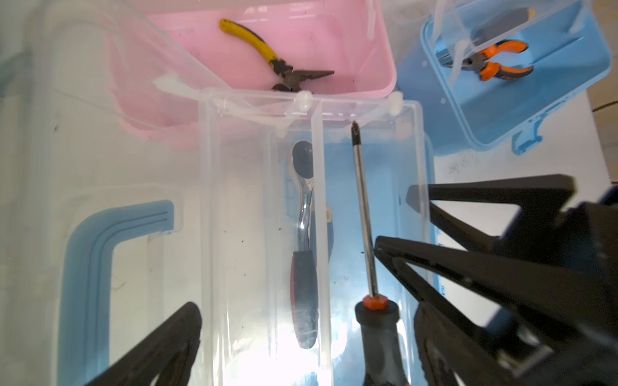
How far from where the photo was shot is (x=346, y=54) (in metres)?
0.292

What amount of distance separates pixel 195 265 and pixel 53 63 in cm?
25.9

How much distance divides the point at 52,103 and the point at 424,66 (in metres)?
0.415

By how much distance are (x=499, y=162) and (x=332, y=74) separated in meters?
0.283

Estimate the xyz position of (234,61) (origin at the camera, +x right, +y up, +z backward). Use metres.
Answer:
(-0.091, 0.150, -0.267)

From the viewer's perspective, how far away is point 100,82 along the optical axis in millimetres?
242

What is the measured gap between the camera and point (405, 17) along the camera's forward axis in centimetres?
31.2

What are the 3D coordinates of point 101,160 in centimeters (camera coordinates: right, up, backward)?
(-22.8, 3.1, -23.7)

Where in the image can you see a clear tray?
[261,207]

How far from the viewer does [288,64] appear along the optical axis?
0.881 feet

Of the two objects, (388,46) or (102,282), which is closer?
(102,282)

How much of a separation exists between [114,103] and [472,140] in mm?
404

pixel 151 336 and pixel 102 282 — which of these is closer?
pixel 151 336

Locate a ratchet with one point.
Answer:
(304, 234)

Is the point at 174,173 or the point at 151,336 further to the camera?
the point at 174,173

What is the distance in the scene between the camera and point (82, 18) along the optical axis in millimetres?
243

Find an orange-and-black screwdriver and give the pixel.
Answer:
(364, 217)

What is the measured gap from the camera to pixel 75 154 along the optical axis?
233mm

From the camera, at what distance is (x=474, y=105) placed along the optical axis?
1.069 feet

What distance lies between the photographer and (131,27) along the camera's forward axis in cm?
25.1
